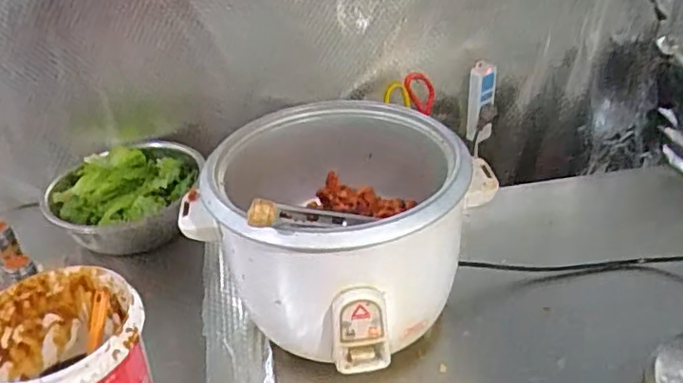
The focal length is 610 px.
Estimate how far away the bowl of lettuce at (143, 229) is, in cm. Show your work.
Endpoints: (48, 221), (204, 159)
Physical span ≈ 29.0 cm
Apparent span = sqrt((204 - 48)^2 + (221 - 159)^2) = 168 px
Depth = focal length * physical span / apparent span = 610 * 29.0 / 168 = 105.3 cm
